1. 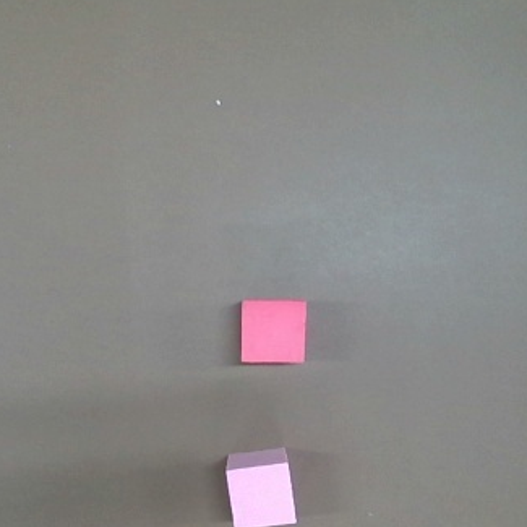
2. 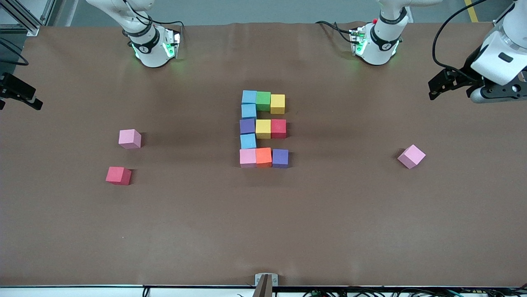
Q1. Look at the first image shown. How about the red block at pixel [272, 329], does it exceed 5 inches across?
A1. No.

